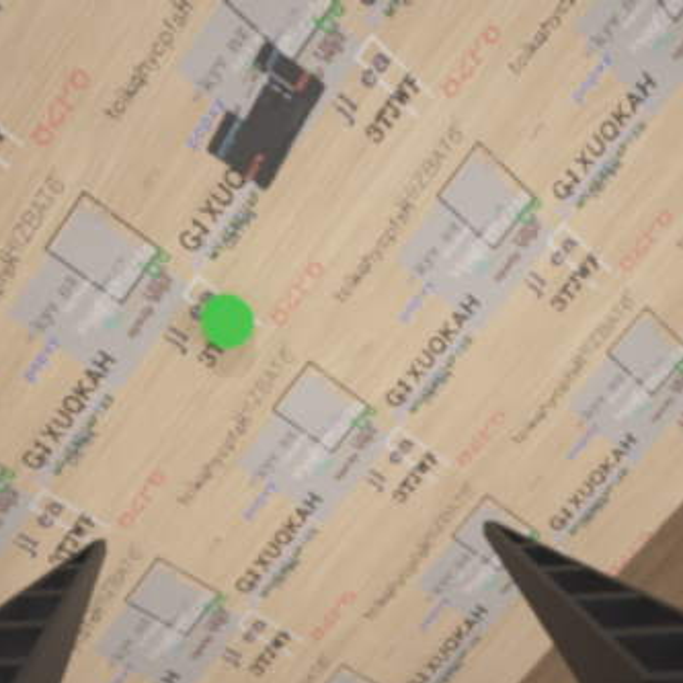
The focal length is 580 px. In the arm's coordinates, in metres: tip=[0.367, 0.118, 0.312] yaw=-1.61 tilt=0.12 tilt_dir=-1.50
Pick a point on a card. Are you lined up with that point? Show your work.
Card: at (265, 115)
Where the gripper would land: (216, 341)
Offset right in the picture ~ 0.047 m
Offset up in the picture ~ 0.165 m
Picture right, in the arm's axes = (cos(yaw), sin(yaw)) = (cos(-1.61), sin(-1.61)) = (-0.039, -0.999)
Picture up, in the arm's axes = (-sin(yaw), cos(yaw)) = (0.999, -0.039)
Move = offset right * picture right + offset up * picture up = 0.047 * (-0.039, -0.999) + 0.165 * (0.999, -0.039) = (0.163, -0.053) m
Goal = tip + move = (0.367, 0.118) + (0.163, -0.053) = (0.530, 0.065) m
Distance to move = sqrt(0.163**2 + (-0.053)**2) = 0.171 m
Lined up (within 0.02 m)? 0.171 >= 0.02, so no
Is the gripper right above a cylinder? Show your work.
Cylinder: at (226, 320)
Where the gripper would land: (216, 341)
Offset right in the picture ~ 0.007 m
Offset up in the picture ~ 0.020 m
Picture right, in the arm's axes = (cos(yaw), sin(yaw)) = (cos(-1.61), sin(-1.61)) = (-0.039, -0.999)
Picture up, in the arm's axes = (-sin(yaw), cos(yaw)) = (0.999, -0.039)
Move = offset right * picture right + offset up * picture up = 0.007 * (-0.039, -0.999) + 0.020 * (0.999, -0.039) = (0.020, -0.008) m
Goal = tip + move = (0.367, 0.118) + (0.020, -0.008) = (0.387, 0.110) m
Distance to move = sqrt(0.020**2 + (-0.008)**2) = 0.022 m
Lined up (within 0.02 m)? 0.022 >= 0.02, so no
